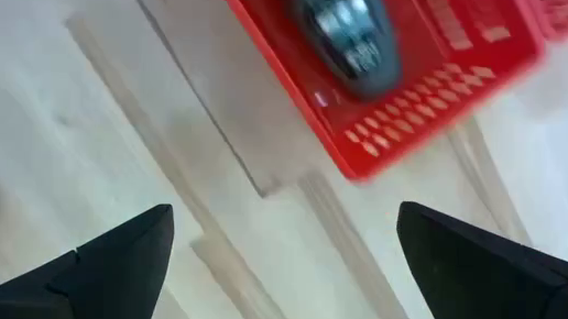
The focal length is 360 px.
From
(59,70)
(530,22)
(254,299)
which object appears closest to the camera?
(530,22)

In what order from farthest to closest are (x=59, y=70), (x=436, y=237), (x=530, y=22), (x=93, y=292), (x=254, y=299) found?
(x=254, y=299), (x=59, y=70), (x=530, y=22), (x=436, y=237), (x=93, y=292)

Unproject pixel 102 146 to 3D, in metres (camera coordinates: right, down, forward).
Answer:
(-0.113, -0.008, 0.215)

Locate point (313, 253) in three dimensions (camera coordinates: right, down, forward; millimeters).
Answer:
(19, 64, 243)

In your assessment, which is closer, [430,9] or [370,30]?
[370,30]

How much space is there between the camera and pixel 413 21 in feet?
0.717

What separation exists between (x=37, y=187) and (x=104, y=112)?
65mm

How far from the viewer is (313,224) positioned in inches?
9.44

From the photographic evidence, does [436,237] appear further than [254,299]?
No

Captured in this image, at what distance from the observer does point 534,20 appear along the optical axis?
170 mm

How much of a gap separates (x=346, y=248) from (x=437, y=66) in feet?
0.422

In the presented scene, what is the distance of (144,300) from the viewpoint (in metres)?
0.083

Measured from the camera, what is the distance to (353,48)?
18.9cm

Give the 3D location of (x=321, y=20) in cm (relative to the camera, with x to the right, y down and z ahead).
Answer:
(1.9, -6.9, 18.0)

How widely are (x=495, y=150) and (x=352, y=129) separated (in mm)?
101

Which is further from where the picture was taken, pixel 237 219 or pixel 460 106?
pixel 237 219

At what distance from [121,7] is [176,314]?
20.0 centimetres

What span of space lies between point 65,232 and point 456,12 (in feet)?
0.876

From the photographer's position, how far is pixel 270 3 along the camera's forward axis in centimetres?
21.0

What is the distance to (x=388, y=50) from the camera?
0.197 metres

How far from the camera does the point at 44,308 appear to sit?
1.93 inches

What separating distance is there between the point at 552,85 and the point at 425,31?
95 millimetres

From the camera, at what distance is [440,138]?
0.239m
